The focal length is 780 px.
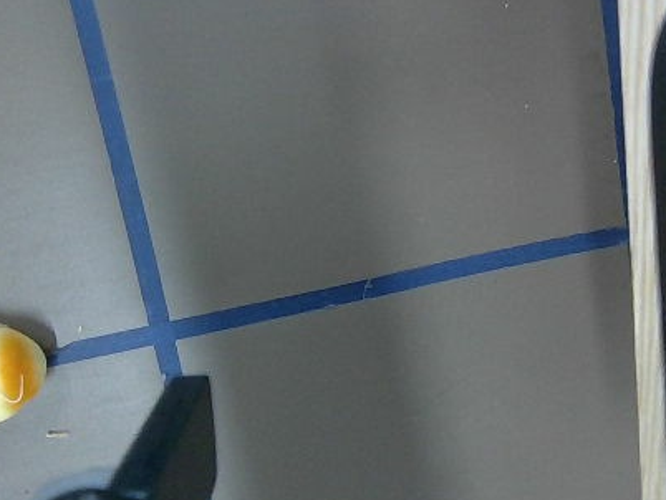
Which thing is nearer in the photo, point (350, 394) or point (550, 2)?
point (550, 2)

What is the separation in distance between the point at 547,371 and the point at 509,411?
29 millimetres

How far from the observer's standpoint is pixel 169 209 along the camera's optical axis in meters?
0.362

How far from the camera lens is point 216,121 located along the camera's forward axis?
355mm

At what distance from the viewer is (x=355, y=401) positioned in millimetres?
393

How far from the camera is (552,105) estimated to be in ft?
1.197

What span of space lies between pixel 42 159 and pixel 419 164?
171 millimetres

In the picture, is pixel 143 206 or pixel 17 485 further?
pixel 17 485

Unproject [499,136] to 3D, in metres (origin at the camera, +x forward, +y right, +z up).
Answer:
(0.367, 0.080, 0.055)

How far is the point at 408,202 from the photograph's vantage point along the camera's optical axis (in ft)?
1.217

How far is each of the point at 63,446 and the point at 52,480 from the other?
1.9 centimetres

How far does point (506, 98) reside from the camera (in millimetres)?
362

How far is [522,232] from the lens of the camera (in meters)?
0.379

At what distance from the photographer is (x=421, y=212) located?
0.373 m

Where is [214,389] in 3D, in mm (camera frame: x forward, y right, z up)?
(385, -57, -67)

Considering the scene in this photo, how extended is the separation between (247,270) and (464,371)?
121mm

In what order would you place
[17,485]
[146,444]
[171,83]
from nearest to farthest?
1. [146,444]
2. [171,83]
3. [17,485]

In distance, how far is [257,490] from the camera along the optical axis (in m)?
0.400

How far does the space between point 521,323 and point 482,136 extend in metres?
0.098

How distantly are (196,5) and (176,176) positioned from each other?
7.7 centimetres

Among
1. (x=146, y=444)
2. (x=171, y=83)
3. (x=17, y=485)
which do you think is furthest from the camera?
(x=17, y=485)

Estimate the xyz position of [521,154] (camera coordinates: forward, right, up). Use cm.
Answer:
(36.9, 9.1, 4.6)
